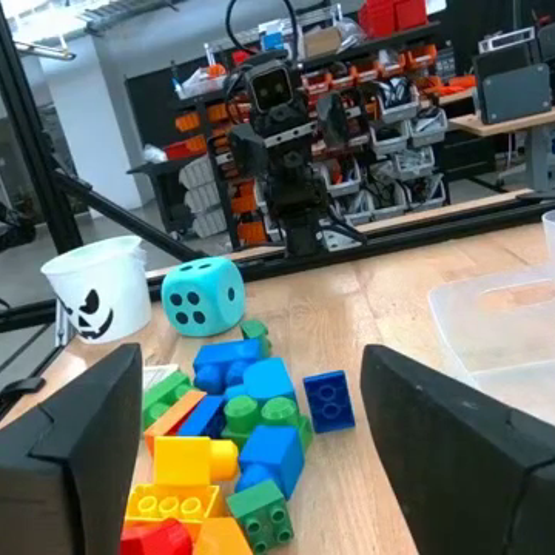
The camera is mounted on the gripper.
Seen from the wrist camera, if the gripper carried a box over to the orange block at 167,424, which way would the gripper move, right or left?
Left
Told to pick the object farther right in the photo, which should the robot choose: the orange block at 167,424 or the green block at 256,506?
The green block
